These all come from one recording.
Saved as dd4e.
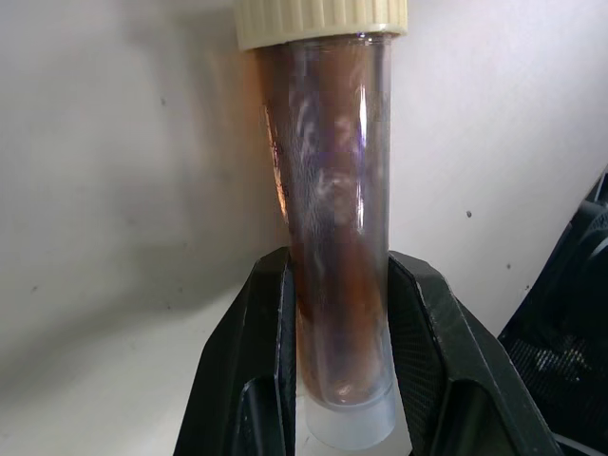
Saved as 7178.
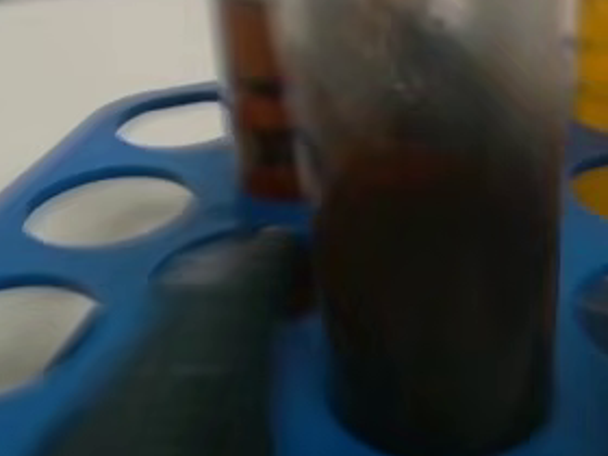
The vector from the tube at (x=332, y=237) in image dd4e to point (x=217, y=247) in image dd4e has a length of 3.1 centimeters.
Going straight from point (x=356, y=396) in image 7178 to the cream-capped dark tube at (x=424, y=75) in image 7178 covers 3.8 centimeters.
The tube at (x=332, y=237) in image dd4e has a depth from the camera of 8.4 centimeters.
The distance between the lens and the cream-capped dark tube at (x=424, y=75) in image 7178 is 7.7 centimeters.
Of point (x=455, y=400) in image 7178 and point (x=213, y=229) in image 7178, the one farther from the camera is point (x=213, y=229) in image 7178.
